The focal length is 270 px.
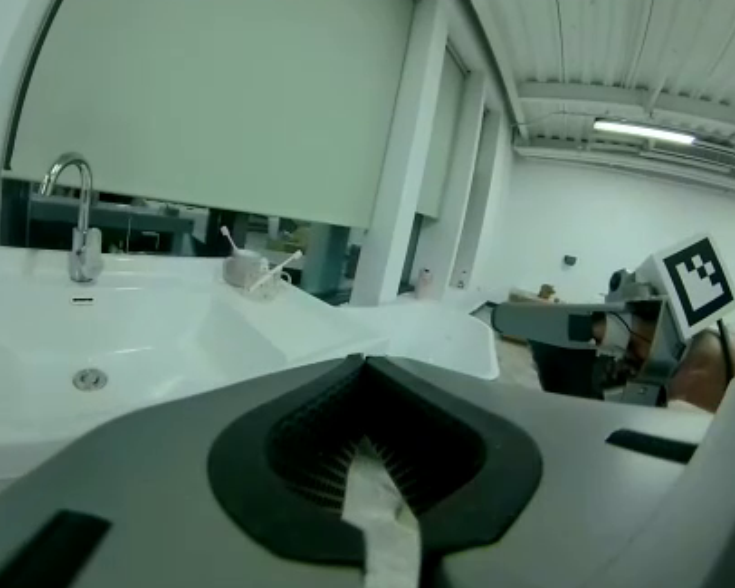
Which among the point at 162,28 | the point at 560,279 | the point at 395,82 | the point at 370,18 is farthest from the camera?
the point at 560,279

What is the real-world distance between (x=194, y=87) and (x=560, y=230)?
4667 mm

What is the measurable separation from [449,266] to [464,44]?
1999 millimetres

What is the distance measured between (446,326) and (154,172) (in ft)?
5.60

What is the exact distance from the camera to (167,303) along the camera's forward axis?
0.56m

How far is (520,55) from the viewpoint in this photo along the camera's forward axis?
73.33 inches

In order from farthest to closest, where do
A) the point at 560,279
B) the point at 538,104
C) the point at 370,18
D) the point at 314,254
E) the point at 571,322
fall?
the point at 560,279 > the point at 538,104 > the point at 314,254 > the point at 370,18 > the point at 571,322

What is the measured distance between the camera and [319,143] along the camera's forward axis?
1080 mm

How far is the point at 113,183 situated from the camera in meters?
0.55

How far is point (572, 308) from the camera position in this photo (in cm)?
18.8

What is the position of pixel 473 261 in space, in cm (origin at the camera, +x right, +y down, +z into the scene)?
(125.6, -35.5, 312.6)

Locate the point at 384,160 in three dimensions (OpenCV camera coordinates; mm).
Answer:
(108, -794, 1493)

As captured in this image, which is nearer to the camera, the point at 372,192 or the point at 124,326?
the point at 124,326

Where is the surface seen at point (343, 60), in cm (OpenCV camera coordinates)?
(-11.2, -108.2, 97.8)

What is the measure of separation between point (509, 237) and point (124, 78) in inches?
184.25

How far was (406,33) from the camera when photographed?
4.003ft

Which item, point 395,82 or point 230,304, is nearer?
point 230,304

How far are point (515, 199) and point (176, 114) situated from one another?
178.27 inches

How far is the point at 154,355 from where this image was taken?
524 millimetres

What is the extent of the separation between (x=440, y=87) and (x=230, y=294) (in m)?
2.21

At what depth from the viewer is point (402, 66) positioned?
4.310 ft

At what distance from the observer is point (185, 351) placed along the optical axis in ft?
1.89
